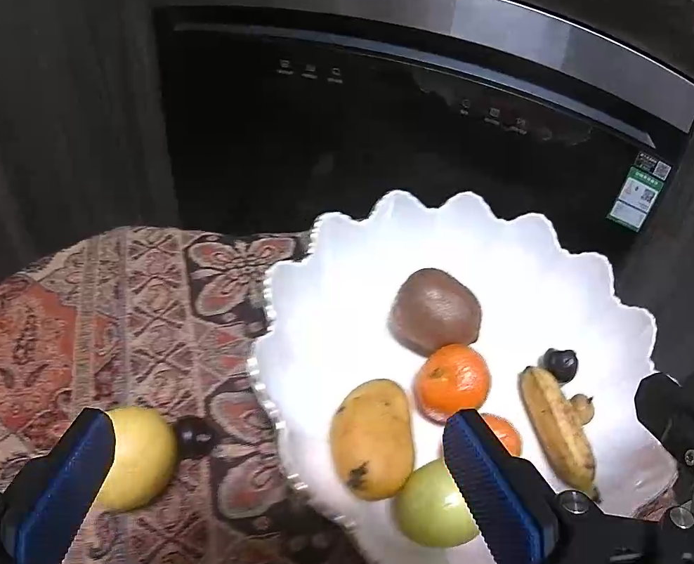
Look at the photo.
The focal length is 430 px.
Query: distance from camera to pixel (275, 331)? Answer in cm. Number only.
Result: 23.7
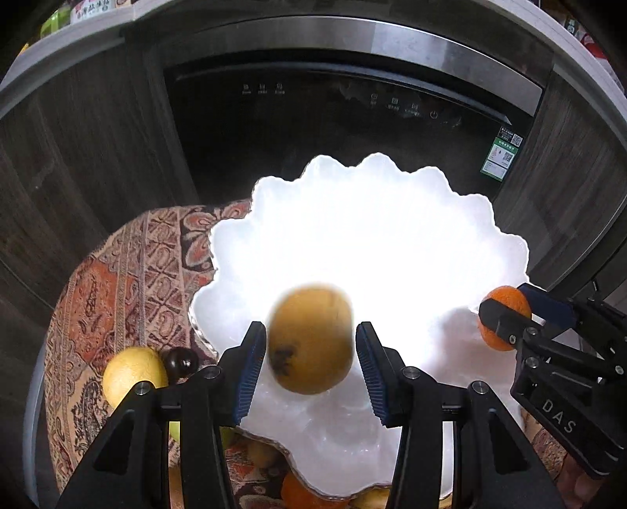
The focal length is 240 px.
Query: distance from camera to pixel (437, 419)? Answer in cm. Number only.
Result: 5.0
